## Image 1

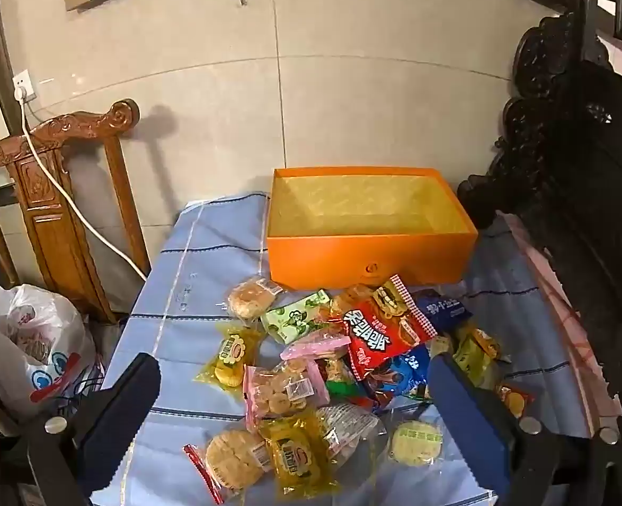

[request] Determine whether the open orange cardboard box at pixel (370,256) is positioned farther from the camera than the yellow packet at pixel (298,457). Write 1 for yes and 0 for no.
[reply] 1
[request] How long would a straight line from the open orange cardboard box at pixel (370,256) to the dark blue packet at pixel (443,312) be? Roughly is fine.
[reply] 14 cm.
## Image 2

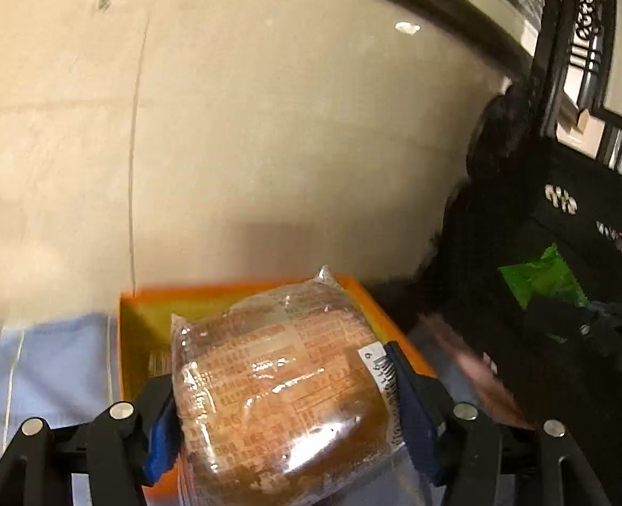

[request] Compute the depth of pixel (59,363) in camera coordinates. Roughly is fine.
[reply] 33 cm.
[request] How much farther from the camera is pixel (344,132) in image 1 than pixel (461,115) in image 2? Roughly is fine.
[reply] 15 cm.
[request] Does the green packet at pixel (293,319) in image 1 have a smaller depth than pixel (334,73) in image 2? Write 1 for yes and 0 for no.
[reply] 0
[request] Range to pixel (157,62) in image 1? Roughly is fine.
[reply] 53 cm.
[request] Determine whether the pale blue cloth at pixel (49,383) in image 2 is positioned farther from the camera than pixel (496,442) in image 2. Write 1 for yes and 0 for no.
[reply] 1
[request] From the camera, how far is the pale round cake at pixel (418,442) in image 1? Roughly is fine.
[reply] 32 cm.
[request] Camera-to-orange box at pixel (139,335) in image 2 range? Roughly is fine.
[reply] 36 cm.
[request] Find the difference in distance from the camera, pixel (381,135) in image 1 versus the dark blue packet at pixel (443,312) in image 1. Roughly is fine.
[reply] 21 cm.
